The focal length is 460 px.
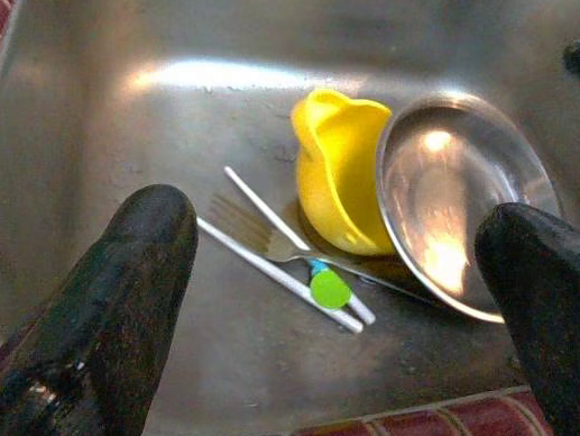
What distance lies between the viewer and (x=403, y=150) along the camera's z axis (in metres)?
0.283

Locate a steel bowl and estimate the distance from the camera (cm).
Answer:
(454, 208), 28.8 cm

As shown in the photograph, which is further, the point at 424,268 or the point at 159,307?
the point at 424,268

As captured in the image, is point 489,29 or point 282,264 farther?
point 489,29

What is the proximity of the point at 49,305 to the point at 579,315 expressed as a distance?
79 millimetres

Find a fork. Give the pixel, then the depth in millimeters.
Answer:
(254, 233), 296 millimeters

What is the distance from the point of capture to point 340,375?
26.7 cm

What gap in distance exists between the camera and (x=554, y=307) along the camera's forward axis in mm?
75

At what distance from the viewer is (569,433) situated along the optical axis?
0.238 feet

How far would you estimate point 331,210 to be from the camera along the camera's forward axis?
0.271 meters

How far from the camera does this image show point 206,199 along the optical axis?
0.303 m

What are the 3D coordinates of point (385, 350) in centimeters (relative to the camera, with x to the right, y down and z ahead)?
(5.9, 8.2, 28.1)

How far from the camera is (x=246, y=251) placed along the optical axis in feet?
0.933

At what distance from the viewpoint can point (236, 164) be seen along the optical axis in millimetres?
324

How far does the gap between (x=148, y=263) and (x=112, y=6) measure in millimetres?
261

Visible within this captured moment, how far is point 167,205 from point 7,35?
4.68 inches

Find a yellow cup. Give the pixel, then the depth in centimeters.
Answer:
(332, 174), 26.4 centimeters

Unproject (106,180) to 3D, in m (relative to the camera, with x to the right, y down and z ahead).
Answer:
(-0.112, -0.023, 0.278)

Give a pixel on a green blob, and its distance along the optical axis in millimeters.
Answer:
(330, 290), 284 millimeters

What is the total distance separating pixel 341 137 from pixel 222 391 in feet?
0.567

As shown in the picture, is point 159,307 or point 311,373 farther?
point 311,373
